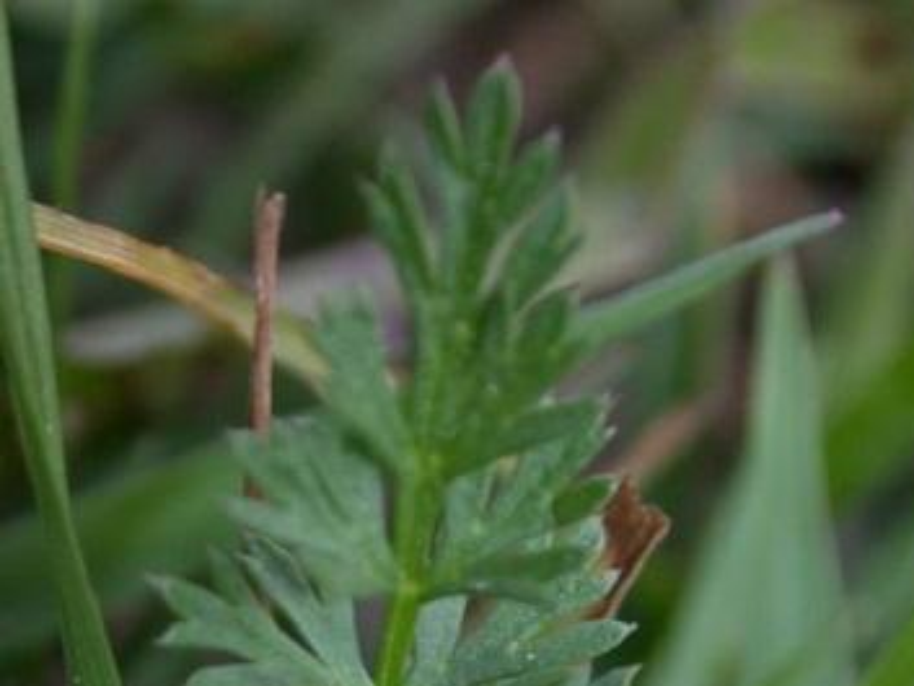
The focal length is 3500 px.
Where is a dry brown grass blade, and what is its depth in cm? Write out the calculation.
Pixel: (177, 283)
Opposite edges: (34, 210), (322, 358)
Apparent size = √((322 - 34)² + (358 - 210)²) = 324 px
Actual size ≈ 2.1 cm
Distance = focal length · actual size / apparent size = 3500 · 2.1 / 324 = 22.7 cm
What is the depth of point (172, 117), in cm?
33.3
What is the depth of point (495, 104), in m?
0.180
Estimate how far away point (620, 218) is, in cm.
31.1
